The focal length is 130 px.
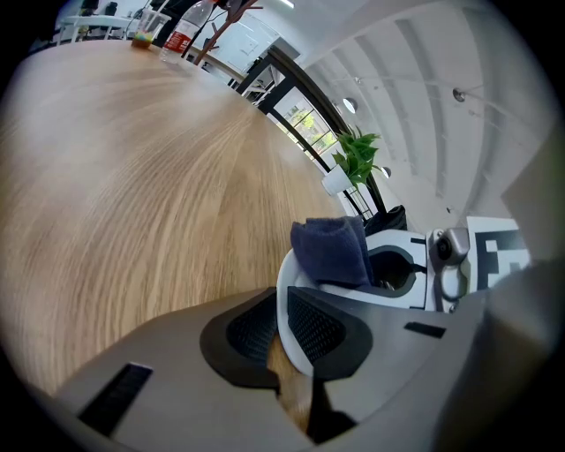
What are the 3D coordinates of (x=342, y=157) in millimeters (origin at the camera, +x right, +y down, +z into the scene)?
(244, -259, 468)

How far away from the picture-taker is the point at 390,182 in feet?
14.24

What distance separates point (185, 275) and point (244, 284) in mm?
43

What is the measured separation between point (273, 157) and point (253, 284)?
24.8 cm

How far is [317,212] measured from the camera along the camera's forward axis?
294 millimetres

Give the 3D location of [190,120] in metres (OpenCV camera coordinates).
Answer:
(-0.118, -0.134, 0.128)

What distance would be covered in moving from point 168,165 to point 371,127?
256.31 inches

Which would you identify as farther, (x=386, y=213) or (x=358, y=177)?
(x=386, y=213)

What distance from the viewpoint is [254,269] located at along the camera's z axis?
0.11 m

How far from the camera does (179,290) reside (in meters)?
0.06

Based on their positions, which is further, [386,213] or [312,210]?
[386,213]

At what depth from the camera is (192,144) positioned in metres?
0.12

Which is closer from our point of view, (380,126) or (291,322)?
(291,322)

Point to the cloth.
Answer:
[332,251]

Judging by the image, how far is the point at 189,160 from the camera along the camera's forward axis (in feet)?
0.35

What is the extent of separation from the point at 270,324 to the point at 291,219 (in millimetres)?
136

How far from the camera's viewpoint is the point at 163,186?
0.258 ft

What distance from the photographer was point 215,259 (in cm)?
8.8
